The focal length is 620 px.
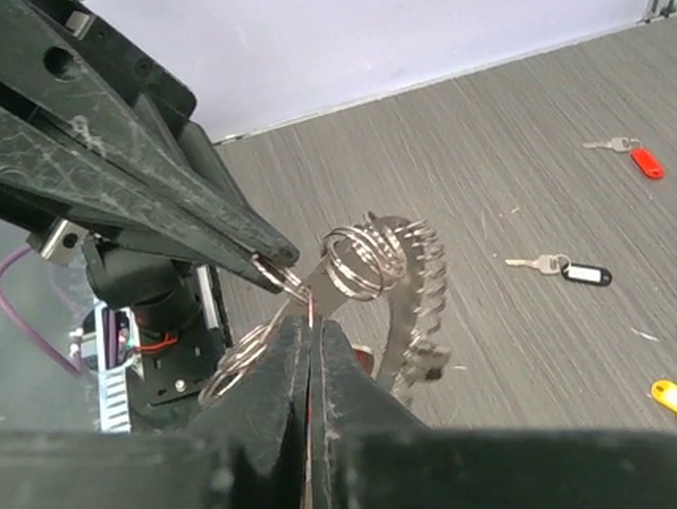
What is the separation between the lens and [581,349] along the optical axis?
0.581 metres

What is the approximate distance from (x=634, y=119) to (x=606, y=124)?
0.113 feet

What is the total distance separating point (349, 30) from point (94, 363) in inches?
20.50

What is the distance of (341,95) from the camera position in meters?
0.894

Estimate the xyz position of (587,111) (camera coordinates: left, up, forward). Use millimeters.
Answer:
(-307, 176, 775)

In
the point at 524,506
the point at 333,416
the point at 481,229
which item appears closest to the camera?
the point at 524,506

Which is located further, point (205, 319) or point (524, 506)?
point (205, 319)

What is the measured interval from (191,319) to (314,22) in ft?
1.370

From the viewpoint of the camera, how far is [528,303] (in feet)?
2.026

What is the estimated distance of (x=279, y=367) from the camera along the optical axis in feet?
0.355

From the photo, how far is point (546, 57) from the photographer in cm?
85.0

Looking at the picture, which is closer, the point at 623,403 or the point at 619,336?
the point at 623,403

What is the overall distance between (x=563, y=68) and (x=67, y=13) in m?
0.766

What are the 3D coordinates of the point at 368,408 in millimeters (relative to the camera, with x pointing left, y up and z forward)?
(-4, -22, 90)

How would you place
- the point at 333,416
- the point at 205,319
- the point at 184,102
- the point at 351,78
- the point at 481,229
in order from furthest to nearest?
1. the point at 351,78
2. the point at 481,229
3. the point at 205,319
4. the point at 184,102
5. the point at 333,416

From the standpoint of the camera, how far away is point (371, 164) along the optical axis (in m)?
0.761

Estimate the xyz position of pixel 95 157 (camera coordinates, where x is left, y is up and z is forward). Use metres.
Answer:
(0.065, 0.026, 0.165)

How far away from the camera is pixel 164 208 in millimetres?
167

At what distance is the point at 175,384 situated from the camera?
589mm

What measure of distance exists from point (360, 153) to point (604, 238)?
0.298m

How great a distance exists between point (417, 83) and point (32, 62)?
747 millimetres

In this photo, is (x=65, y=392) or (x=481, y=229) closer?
(x=65, y=392)

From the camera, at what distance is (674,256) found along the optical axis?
63.3 cm
